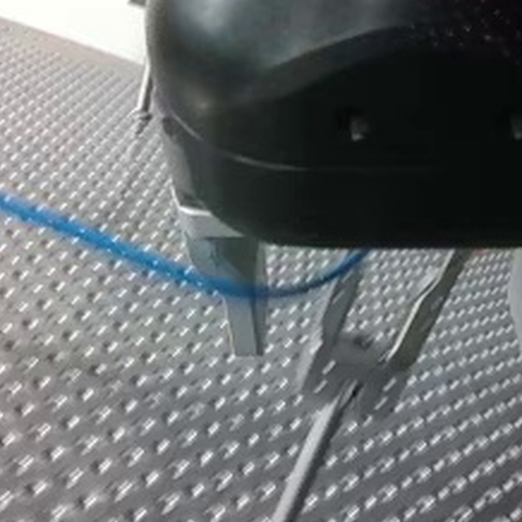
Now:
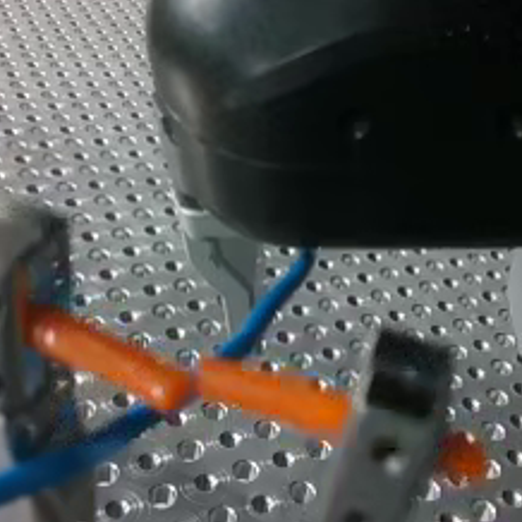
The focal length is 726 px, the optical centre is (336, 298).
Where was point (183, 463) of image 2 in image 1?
[199, 391]
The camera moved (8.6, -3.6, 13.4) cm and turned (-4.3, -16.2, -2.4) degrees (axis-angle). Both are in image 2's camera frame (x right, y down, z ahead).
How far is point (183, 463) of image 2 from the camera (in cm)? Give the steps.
In image 1: (199, 391)
Lens distortion: small
Without the rotation = (199, 391) rotated by (4.3, 16.2, 2.4) degrees = (404, 333)
Disparity in x = 404 − 183 = 221 px
Pixels from centre = 404 − 336 = 68 px
Depth = (focal length × move right − pixels from centre × move ahead) ÷ disparity = (726 × 8.6 − 68 × 13.4) ÷ 221 = (6243.6 − 911.2) ÷ 221 = 5332.4 ÷ 221 = 24.1 cm
